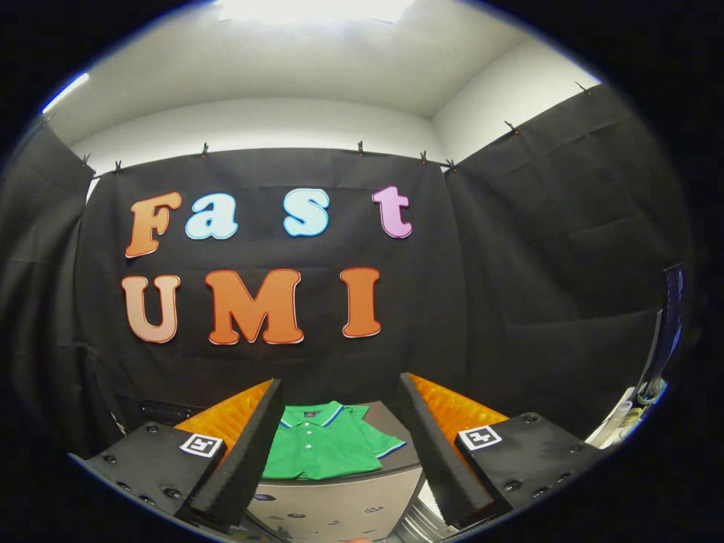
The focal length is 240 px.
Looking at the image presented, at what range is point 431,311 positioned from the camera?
1.10 meters

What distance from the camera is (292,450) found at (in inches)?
13.37

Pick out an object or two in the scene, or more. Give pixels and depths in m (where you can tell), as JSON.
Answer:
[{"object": "black cloth wall", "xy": [528, 264], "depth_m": 0.930}, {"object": "washer", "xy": [332, 501]}, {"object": "shirt", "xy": [325, 445], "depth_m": 0.364}]

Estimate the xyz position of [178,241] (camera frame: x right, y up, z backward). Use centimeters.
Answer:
(-75.9, 14.9, -79.3)

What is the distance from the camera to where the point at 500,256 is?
106.7 cm

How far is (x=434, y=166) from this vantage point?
4.438ft

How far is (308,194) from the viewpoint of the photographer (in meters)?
1.02

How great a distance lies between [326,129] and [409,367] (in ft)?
6.67

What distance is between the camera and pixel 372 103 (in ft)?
6.47

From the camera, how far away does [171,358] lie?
0.69m

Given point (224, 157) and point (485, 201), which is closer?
point (224, 157)

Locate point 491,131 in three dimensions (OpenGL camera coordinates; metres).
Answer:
(1.083, 1.285, -1.413)

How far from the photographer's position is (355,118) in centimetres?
181.9

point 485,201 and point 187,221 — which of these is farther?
point 485,201

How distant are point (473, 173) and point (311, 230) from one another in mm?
1029

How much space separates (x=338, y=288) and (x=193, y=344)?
2.155ft

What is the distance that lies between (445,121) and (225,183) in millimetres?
2255

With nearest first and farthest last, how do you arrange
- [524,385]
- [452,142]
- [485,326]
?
[524,385] < [485,326] < [452,142]
